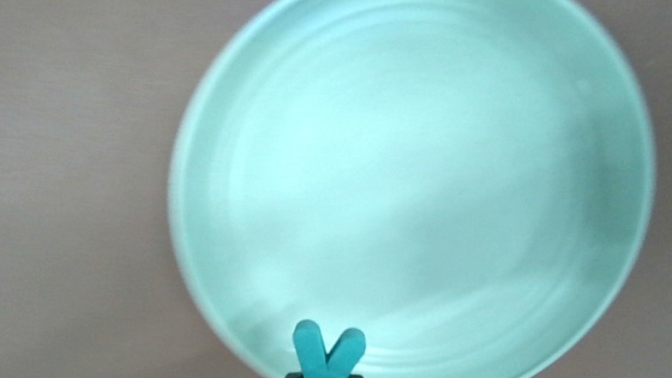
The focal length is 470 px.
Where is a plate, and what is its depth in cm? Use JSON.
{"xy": [414, 163], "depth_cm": 20.5}
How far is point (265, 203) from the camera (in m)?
0.205
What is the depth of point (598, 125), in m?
0.192
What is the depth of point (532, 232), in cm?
21.9
